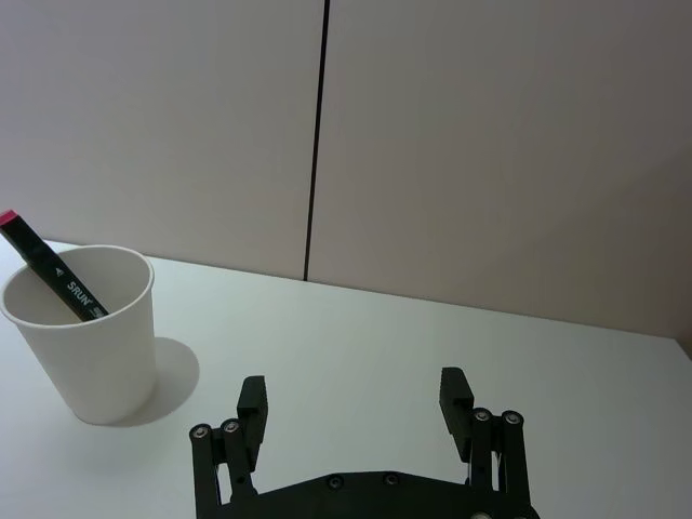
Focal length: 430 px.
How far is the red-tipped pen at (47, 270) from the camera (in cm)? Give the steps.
Physical size ≈ 1.7 cm
Edges: (40, 277), (60, 258)
Size in pixels = sqrt((60 - 40)^2 + (277 - 258)^2) = 28 px
Distance = focal length * physical size / size in pixels = 430 * 1.7 / 28 = 26.1 cm
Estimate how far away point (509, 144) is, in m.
0.37
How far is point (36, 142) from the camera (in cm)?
42.6
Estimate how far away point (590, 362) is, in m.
0.43
